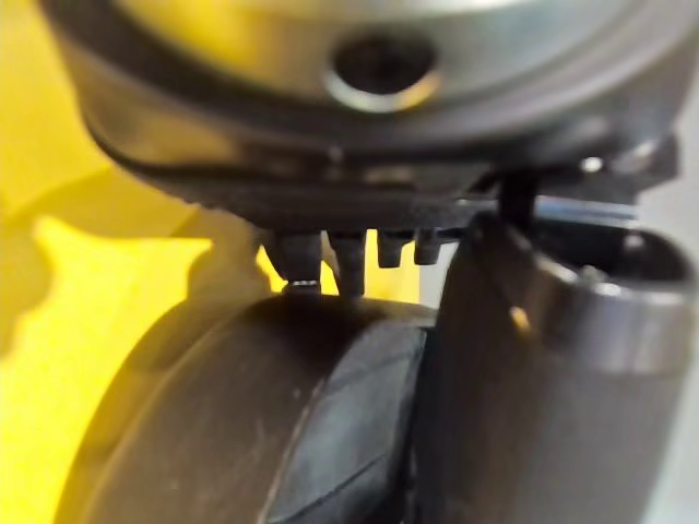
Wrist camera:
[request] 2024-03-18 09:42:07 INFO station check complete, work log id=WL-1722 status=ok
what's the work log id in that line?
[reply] it's WL-1722
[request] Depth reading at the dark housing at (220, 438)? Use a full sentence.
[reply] The estimated depth of the dark housing at (220, 438) from the camera is 2.6 inches.
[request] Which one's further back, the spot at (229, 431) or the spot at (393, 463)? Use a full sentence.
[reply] Of the two, the spot at (229, 431) and the spot at (393, 463), the farther is the spot at (393, 463).
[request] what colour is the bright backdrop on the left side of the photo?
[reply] bright yellow
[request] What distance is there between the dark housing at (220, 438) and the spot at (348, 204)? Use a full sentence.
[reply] The segment joining the dark housing at (220, 438) and the spot at (348, 204) has a length of 2.1 inches.
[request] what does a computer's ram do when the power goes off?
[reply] it loses what it was storing
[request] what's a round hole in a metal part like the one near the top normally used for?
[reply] a hole like that is often used to take a screw, pin or other fastener, though i can't tell what this one is for.
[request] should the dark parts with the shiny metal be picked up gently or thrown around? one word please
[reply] gently
